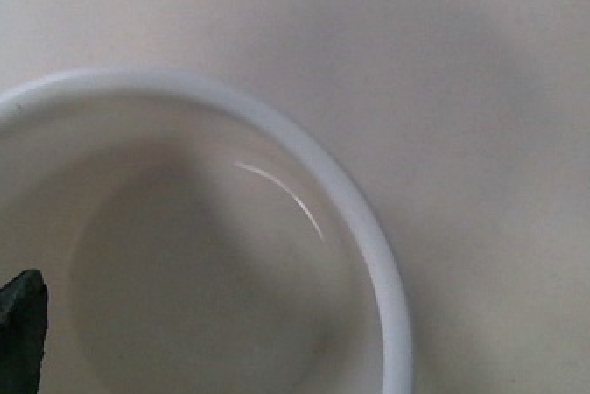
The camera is 8 inches above the work surface.
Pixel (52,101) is 3 inches above the work surface.
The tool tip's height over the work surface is 4 inches.
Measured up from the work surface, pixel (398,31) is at 0 inches.
